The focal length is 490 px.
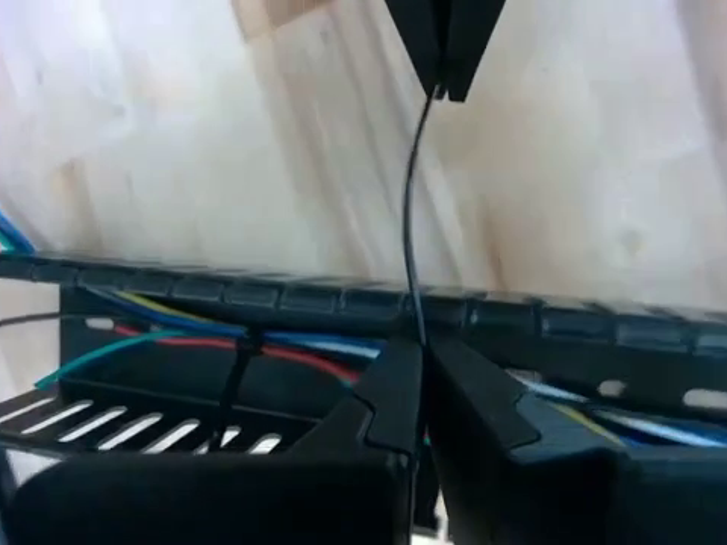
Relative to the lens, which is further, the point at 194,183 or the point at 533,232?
the point at 194,183

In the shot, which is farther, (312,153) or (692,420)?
(312,153)

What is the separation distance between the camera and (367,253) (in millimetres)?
151

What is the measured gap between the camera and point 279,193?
158mm

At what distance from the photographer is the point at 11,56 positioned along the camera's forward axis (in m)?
0.186

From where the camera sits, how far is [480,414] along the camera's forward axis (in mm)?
67

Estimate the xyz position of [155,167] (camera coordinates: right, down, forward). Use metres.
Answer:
(-0.070, -0.036, 0.171)

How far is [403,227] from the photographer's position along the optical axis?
5.78 inches

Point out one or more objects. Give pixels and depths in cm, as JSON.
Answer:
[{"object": "duct wall", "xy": [632, 336], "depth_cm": 9.9}]

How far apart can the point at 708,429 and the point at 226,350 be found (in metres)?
0.131

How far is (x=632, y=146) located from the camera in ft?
0.422

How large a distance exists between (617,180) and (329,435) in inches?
4.31

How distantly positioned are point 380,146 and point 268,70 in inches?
1.75

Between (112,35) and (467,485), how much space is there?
0.596 feet

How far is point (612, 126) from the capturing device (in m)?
0.130

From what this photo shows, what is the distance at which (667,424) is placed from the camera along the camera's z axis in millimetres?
117

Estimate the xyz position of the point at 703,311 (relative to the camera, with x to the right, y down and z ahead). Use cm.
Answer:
(8.7, 1.0, 12.0)

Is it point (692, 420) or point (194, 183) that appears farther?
point (194, 183)
